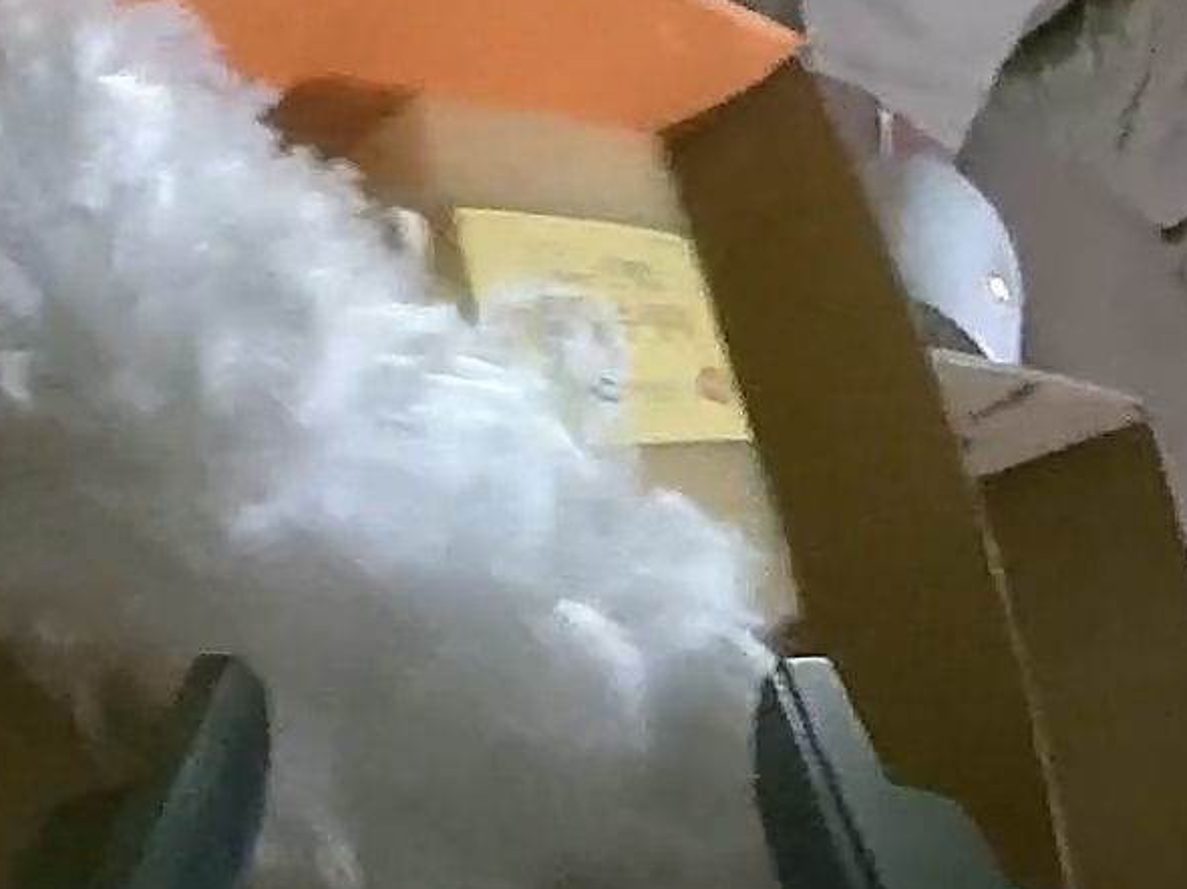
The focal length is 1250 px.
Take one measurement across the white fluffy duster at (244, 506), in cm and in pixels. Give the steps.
True size ~ 7.2 cm
Edges: (66, 690), (447, 298)
Apparent size = sqrt((447 - 66)**2 + (690 - 298)**2) = 547 px
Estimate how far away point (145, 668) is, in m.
0.145
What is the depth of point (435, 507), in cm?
15.0
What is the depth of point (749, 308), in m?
0.311
